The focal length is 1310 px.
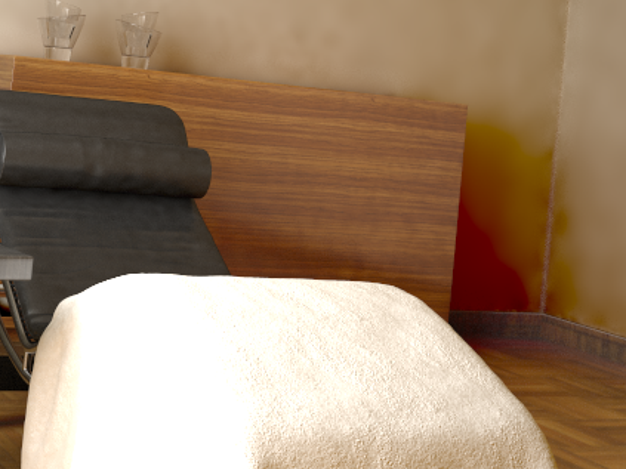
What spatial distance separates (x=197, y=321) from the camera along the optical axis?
2.22 metres

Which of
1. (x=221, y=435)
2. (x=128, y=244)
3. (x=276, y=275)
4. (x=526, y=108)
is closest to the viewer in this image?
(x=221, y=435)

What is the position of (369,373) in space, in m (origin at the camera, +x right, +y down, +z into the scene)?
(0.09, 0.22, 2.24)

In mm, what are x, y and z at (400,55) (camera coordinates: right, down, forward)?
(339, -684, 5040)

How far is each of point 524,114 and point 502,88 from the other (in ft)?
0.51

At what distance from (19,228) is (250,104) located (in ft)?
4.38

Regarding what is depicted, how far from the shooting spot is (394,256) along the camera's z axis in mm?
4608

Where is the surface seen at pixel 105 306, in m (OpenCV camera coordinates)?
(-0.37, 0.13, 2.37)

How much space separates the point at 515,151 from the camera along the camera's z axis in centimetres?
537

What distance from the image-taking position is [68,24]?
3.99 metres

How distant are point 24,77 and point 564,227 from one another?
248cm

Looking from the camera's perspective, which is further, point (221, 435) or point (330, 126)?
point (330, 126)

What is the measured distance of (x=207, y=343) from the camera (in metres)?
2.17

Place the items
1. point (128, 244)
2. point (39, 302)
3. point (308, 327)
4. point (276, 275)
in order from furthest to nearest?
point (276, 275)
point (128, 244)
point (39, 302)
point (308, 327)

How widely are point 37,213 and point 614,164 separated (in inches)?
108

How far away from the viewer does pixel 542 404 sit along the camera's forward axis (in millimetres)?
4241

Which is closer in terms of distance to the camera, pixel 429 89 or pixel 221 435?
pixel 221 435

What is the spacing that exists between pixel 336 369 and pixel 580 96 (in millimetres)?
3388

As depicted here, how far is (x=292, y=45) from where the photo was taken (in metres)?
4.80

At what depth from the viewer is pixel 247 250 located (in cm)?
432

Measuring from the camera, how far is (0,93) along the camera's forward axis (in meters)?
3.31

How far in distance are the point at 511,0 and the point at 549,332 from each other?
1.34 metres

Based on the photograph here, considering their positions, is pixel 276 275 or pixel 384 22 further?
pixel 384 22
